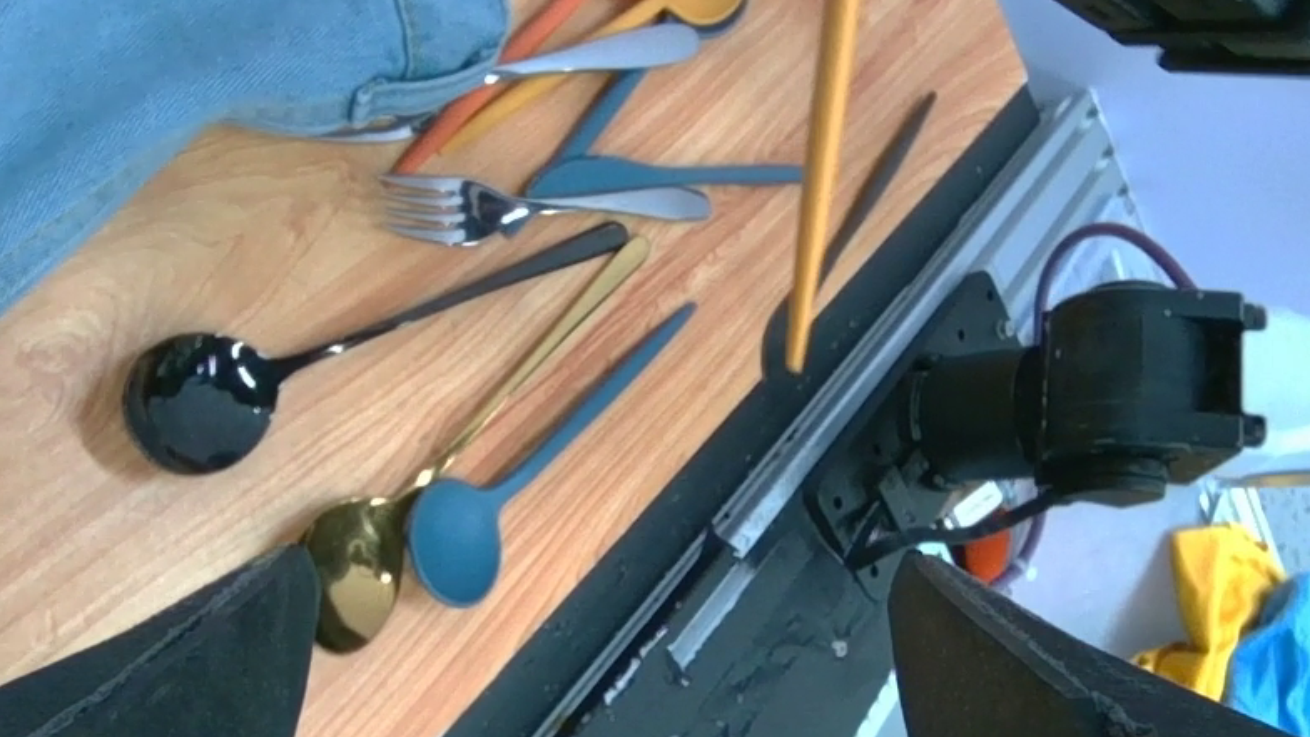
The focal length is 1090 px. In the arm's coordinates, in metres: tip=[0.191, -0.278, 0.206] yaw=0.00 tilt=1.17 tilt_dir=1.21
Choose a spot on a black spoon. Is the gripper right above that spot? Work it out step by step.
Black spoon: pixel (196, 398)
Going straight down, the gripper lands at: (146, 598)
Error right in the image ≈ 0.001 m
Error up in the image ≈ 0.052 m
Image right, in the arm's axes = (cos(yaw), sin(yaw)) = (cos(0.00), sin(0.00)) = (1.000, 0.000)
Image up, in the arm's axes = (-sin(yaw), cos(yaw)) = (0.000, 1.000)
Move = error right × image right + error up × image up = 0.001 × (1.000, 0.000) + 0.052 × (0.000, 1.000) = (0.001, 0.052) m
Goal = tip + move = (0.191, -0.278) + (0.001, 0.052) = (0.192, -0.226) m
Distance to move = √(0.001² + 0.052²) = 0.052 m
Lined up (within 0.02 m)? 0.052 ≥ 0.02, so no
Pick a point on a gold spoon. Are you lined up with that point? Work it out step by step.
Gold spoon: pixel (353, 555)
Going straight down, the gripper lands at: (146, 598)
Error right in the image ≈ 0.051 m
Error up in the image ≈ 0.013 m
Image right, in the arm's axes = (cos(yaw), sin(yaw)) = (cos(0.00), sin(0.00)) = (1.000, 0.000)
Image up, in the arm's axes = (-sin(yaw), cos(yaw)) = (0.000, 1.000)
Move = error right × image right + error up × image up = 0.051 × (1.000, 0.000) + 0.013 × (0.000, 1.000) = (0.051, 0.013) m
Goal = tip + move = (0.191, -0.278) + (0.051, 0.013) = (0.242, -0.265) m
Distance to move = √(0.051² + 0.013²) = 0.053 m
Lined up (within 0.02 m)? 0.053 ≥ 0.02, so no
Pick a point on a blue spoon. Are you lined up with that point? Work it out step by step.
Blue spoon: pixel (456, 543)
Going straight down, the gripper lands at: (146, 598)
Error right in the image ≈ 0.093 m
Error up in the image ≈ 0.019 m
Image right, in the arm's axes = (cos(yaw), sin(yaw)) = (cos(0.00), sin(0.00)) = (1.000, 0.000)
Image up, in the arm's axes = (-sin(yaw), cos(yaw)) = (0.000, 1.000)
Move = error right × image right + error up × image up = 0.093 × (1.000, 0.000) + 0.019 × (0.000, 1.000) = (0.093, 0.019) m
Goal = tip + move = (0.191, -0.278) + (0.093, 0.019) = (0.284, -0.259) m
Distance to move = √(0.093² + 0.019²) = 0.095 m
Lined up (within 0.02 m)? 0.095 ≥ 0.02, so no
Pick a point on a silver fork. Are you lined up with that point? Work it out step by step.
Silver fork: pixel (465, 209)
Going straight down, the gripper lands at: (146, 598)
Error right in the image ≈ 0.094 m
Error up in the image ≈ 0.135 m
Image right, in the arm's axes = (cos(yaw), sin(yaw)) = (cos(0.00), sin(0.00)) = (1.000, 0.000)
Image up, in the arm's axes = (-sin(yaw), cos(yaw)) = (0.000, 1.000)
Move = error right × image right + error up × image up = 0.094 × (1.000, 0.000) + 0.135 × (0.000, 1.000) = (0.094, 0.135) m
Goal = tip + move = (0.191, -0.278) + (0.094, 0.135) = (0.285, -0.143) m
Distance to move = √(0.094² + 0.135²) = 0.165 m
Lined up (within 0.02 m)? 0.165 ≥ 0.02, so no
